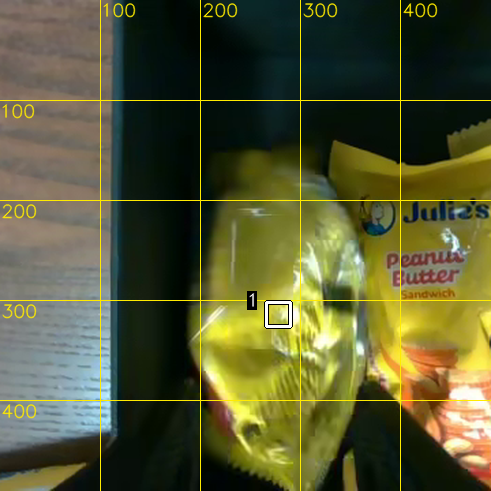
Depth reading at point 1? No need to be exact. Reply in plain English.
It's about 10 centimetres away.
